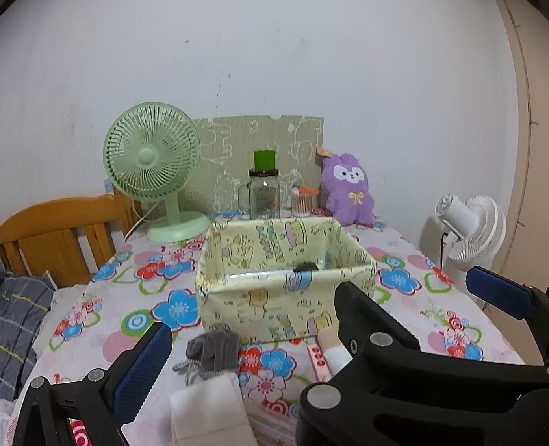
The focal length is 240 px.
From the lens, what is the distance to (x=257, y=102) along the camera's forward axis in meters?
0.62

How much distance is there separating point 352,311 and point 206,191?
0.66 metres

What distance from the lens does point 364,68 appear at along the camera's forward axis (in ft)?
1.97

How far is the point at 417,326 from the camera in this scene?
0.27 meters

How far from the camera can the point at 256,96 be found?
2.006ft

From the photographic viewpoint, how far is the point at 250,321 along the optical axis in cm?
23.6

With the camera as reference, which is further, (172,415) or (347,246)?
(347,246)

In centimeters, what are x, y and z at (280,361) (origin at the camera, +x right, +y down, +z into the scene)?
(0.8, 15.2, 23.6)

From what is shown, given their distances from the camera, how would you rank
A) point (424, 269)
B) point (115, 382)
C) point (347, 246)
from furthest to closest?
point (424, 269) > point (347, 246) > point (115, 382)

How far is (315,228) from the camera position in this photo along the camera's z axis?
0.37m

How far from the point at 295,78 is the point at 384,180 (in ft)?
1.40

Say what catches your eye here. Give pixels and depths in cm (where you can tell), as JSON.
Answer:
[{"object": "green lid", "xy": [265, 160], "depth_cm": 55.2}, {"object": "wooden chair", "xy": [60, 235]}, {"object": "green desk fan", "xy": [153, 164], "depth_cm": 42.6}, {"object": "small orange-capped jar", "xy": [301, 202], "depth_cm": 64.7}, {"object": "folded white cloth", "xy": [210, 424], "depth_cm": 13.6}, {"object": "purple plush bunny", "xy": [348, 189], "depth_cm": 60.6}]

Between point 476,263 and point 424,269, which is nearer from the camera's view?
point 424,269

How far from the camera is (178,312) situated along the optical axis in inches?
12.21

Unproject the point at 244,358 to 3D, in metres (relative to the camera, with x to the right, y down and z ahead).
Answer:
(-0.034, 0.150, 0.239)

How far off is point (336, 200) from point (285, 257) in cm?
29.6

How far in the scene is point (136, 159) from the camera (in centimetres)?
41.1

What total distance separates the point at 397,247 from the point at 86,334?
2.004ft
